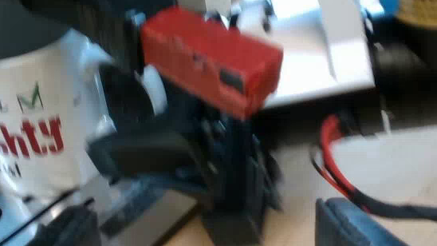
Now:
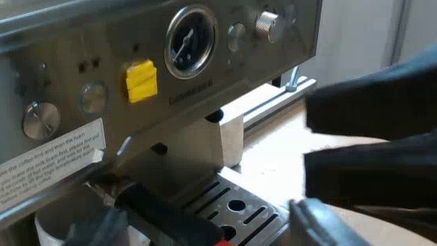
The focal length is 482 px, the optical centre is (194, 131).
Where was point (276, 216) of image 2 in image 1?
hidden
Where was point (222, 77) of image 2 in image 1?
out of view
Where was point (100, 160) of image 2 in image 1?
out of view
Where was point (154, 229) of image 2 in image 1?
[69, 4]
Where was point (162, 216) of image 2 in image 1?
out of view
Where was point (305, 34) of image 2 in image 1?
out of view
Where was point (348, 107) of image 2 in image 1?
out of view
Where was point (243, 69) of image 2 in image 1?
out of view
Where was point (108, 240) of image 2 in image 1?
on the gripper
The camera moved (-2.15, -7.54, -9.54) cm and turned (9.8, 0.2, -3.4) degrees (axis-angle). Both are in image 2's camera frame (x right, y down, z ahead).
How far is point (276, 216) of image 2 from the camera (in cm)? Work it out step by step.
Same point in image 1: hidden, so can't triangulate
Depth by eye ≈ 49.2 cm
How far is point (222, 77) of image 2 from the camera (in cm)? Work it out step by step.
Same point in image 1: out of view, so can't triangulate
Depth by eye ≈ 32.4 cm
